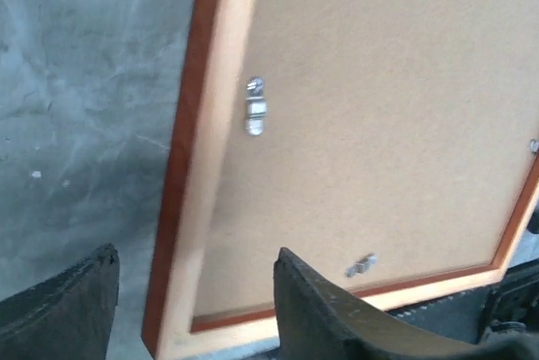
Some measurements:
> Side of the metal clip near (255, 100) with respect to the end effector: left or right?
Right.
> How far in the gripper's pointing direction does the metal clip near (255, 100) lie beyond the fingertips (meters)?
0.063 meters.
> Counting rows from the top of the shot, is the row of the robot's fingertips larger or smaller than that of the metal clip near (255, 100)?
Larger.
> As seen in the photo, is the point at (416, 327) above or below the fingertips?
Below.
